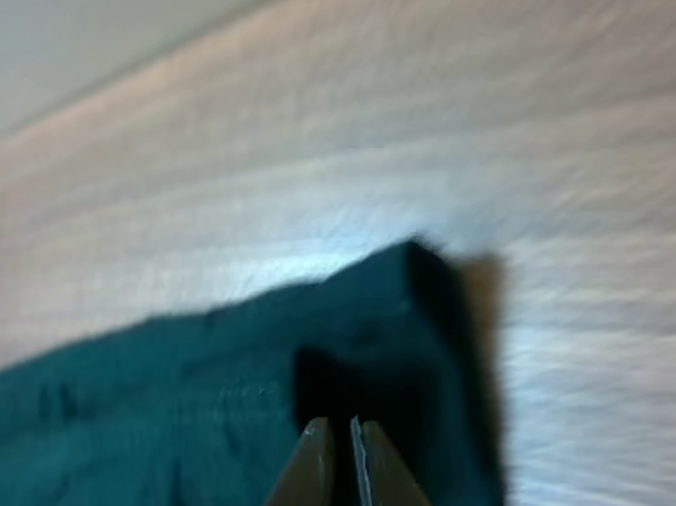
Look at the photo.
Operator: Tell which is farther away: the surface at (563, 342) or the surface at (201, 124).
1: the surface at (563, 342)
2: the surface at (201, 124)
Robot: 2
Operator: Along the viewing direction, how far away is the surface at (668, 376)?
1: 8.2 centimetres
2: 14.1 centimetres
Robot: 2
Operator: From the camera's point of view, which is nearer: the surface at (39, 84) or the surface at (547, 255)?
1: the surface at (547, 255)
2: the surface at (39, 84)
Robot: 1
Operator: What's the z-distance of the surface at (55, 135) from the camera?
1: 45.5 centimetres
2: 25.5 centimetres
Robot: 1
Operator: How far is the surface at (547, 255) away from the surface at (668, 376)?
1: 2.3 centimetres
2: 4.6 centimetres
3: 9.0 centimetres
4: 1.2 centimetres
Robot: 2
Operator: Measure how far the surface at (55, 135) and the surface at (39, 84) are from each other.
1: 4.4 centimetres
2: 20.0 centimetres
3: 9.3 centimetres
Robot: 1
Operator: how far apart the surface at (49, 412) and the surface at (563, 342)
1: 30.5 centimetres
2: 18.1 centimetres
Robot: 1
